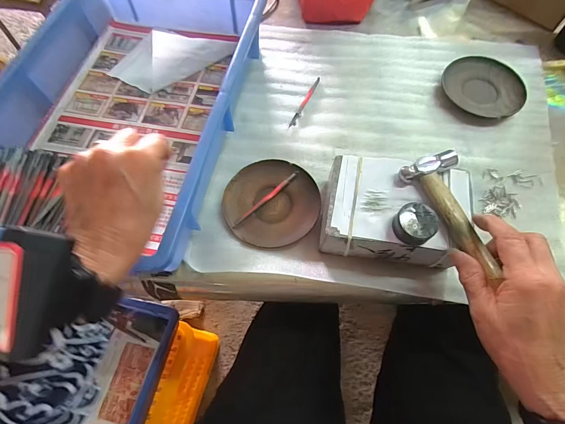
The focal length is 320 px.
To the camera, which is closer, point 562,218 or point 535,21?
point 562,218

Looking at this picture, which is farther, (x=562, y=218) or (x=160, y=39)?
(x=160, y=39)

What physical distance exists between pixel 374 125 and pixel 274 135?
139mm

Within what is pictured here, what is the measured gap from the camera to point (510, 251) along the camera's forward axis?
0.833 feet

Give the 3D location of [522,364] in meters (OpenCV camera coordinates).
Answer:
(0.176, 0.112, 0.233)

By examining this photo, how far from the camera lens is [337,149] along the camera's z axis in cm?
42.7

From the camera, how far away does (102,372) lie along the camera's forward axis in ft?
1.854

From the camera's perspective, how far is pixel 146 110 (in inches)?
17.98

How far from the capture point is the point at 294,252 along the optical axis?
0.363 meters

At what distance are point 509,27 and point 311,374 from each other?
0.647m

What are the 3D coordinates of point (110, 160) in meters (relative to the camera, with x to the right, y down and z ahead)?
(-0.122, -0.037, 0.225)

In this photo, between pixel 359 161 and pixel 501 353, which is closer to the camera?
pixel 501 353

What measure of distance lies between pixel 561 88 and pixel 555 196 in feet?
0.680

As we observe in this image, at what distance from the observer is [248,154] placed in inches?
16.68

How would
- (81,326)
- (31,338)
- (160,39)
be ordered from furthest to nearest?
(160,39) → (81,326) → (31,338)

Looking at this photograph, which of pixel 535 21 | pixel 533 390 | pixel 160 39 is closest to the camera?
pixel 533 390

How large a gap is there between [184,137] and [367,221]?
27.3 centimetres

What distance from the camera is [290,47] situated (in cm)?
51.9

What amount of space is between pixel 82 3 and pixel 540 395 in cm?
69.7

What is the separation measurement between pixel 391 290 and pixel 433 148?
0.207 metres

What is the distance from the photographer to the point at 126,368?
56.9 centimetres

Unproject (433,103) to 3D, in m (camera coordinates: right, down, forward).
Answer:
(0.219, -0.157, 0.462)

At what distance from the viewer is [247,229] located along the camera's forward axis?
0.370m
